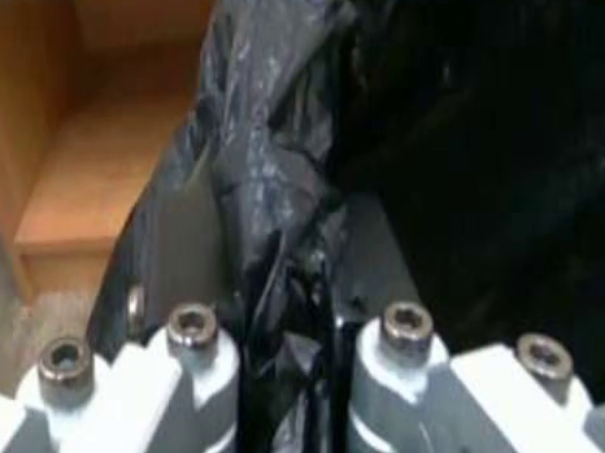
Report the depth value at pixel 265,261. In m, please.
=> 0.100
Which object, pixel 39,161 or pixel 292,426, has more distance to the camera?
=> pixel 39,161
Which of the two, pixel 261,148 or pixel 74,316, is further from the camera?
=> pixel 74,316
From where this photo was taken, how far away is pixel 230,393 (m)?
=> 0.091
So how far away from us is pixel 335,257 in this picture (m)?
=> 0.104
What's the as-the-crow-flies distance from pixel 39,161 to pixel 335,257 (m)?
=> 0.654
